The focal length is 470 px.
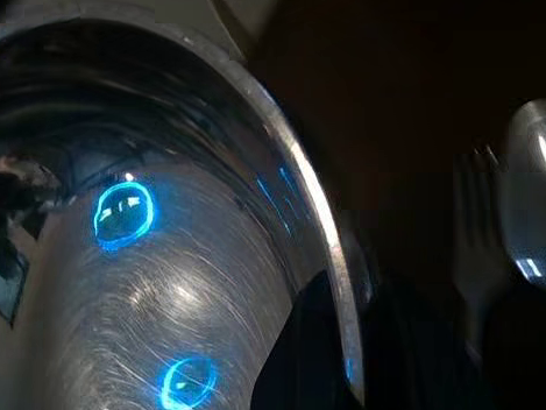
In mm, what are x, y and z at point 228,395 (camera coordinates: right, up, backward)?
(-12, -51, -126)

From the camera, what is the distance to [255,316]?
0.416ft

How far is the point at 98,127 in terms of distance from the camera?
5.86 inches

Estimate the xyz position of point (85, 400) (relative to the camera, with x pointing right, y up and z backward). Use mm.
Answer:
(-56, -59, -144)

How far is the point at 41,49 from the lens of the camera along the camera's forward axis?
126mm

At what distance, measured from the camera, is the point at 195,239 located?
139mm

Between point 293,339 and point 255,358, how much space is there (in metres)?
0.054

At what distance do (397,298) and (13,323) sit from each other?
13.2 centimetres

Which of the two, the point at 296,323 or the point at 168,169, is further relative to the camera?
the point at 168,169

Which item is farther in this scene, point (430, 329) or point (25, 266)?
point (25, 266)

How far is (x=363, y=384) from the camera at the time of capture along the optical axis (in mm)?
71

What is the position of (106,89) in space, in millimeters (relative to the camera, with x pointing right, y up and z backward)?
(-46, 32, -136)

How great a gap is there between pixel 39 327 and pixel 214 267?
0.065 meters

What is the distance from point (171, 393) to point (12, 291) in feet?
0.221

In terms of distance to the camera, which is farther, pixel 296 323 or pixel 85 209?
pixel 85 209

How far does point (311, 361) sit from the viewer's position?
0.071 m

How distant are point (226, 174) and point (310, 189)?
5.5 centimetres

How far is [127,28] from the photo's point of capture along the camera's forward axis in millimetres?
107

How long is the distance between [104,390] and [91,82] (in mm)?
90

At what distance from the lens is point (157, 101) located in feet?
0.429

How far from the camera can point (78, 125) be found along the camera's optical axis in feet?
0.492
